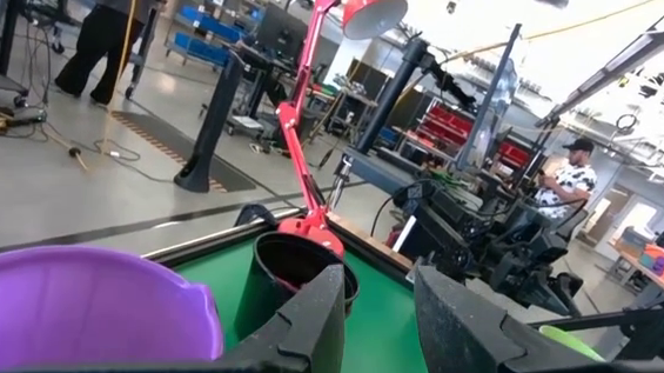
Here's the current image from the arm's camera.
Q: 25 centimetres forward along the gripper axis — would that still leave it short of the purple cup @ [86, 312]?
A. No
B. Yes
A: A
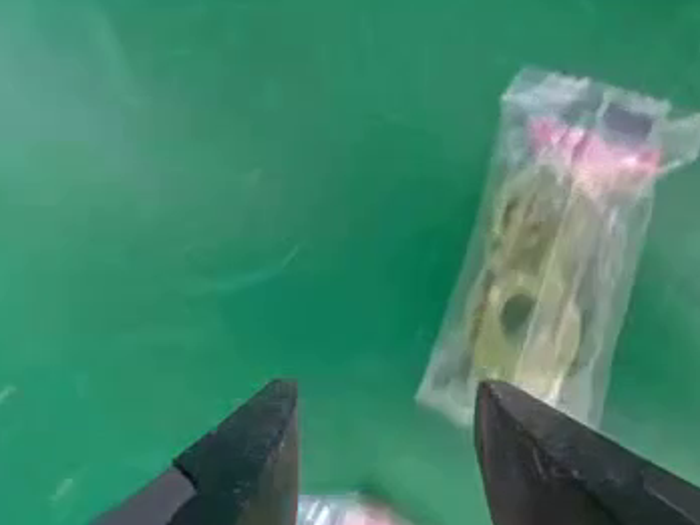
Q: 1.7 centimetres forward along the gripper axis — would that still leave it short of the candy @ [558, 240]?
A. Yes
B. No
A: A
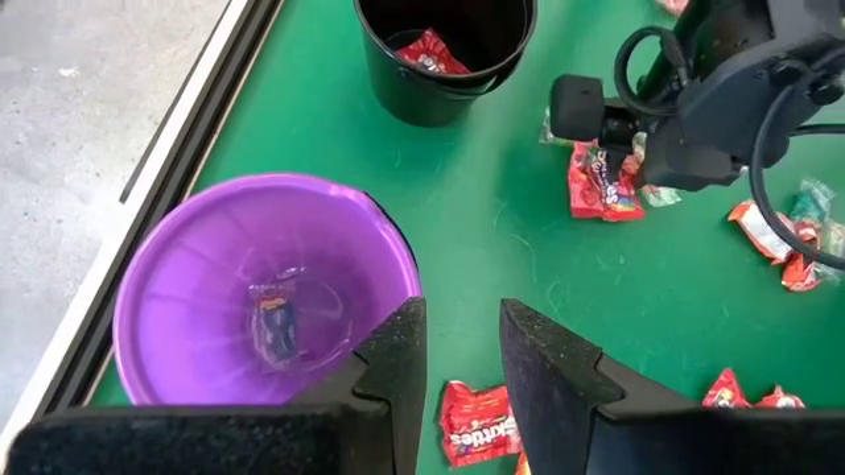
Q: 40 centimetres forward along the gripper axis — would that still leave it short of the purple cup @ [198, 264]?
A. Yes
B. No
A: B
